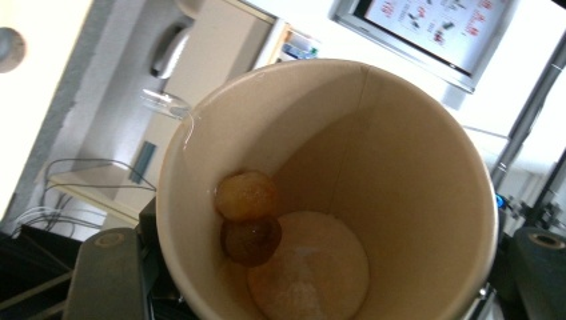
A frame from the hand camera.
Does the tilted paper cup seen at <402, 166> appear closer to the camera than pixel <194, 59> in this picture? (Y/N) Y.
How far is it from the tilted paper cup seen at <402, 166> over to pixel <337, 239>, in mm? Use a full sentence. The vector from the tilted paper cup seen at <402, 166> to pixel <337, 239> has a length of 65 mm.
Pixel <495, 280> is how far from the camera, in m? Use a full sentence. In camera coordinates, pixel <495, 280> has a depth of 0.068 m.
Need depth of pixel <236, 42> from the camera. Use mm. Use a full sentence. Along the camera's viewing axis, pixel <236, 42> is 1394 mm out.
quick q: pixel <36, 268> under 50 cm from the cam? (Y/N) N.
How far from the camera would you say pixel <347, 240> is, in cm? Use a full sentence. Pixel <347, 240> lies at roughly 15.1 cm from the camera.
